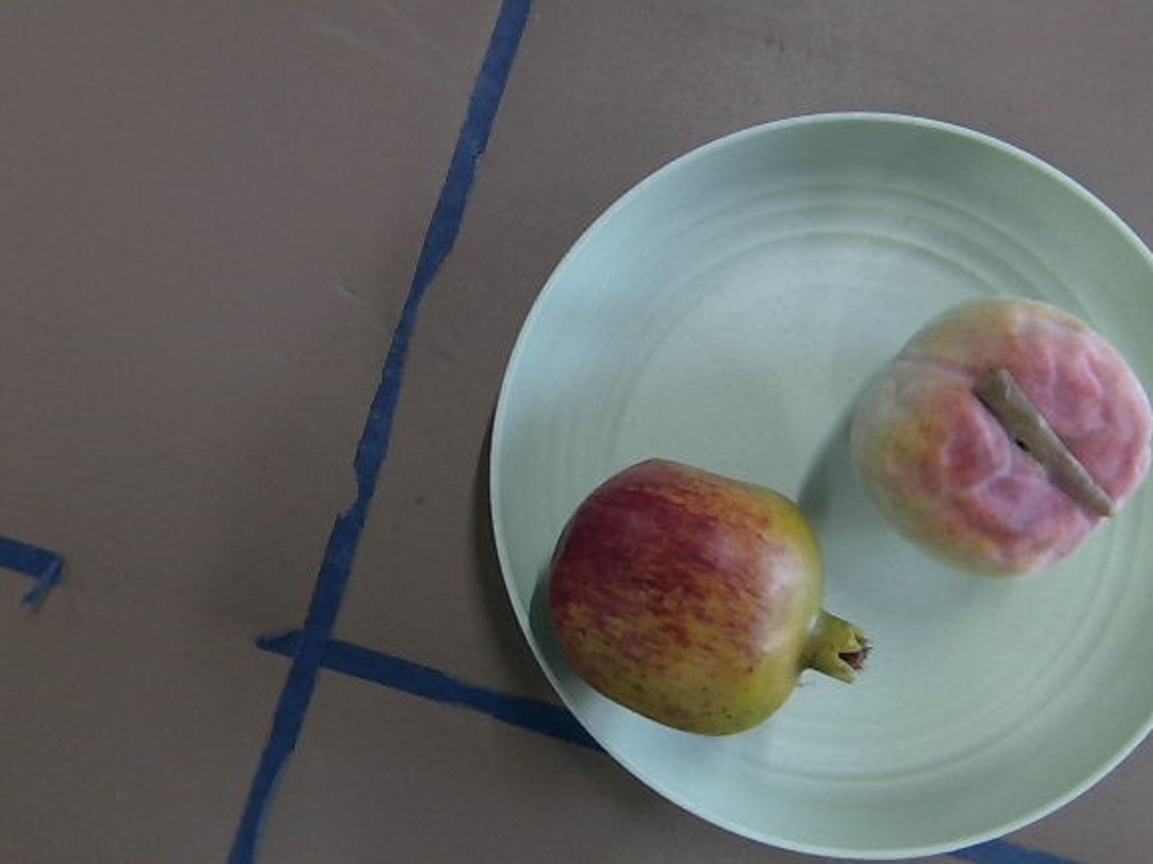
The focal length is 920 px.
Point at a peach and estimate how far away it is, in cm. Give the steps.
Position in the image: (1000, 438)
Opposite edges: (905, 534), (1102, 337)
Apparent span = sqrt((1102 - 905)^2 + (534 - 337)^2) = 279 px
Actual span ≈ 7.3 cm
Distance from the camera = focal length * actual span / apparent span = 920 * 7.3 / 279 = 24.1 cm
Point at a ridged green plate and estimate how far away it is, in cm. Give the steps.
Position in the image: (711, 329)
Opposite edges: (852, 114), (852, 855)
Apparent span = 855 - 114 = 741 px
Actual span ≈ 22.6 cm
Distance from the camera = focal length * actual span / apparent span = 920 * 22.6 / 741 = 28.1 cm
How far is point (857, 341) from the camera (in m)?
0.307
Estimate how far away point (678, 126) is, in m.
0.319
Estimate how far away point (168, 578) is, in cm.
31.1
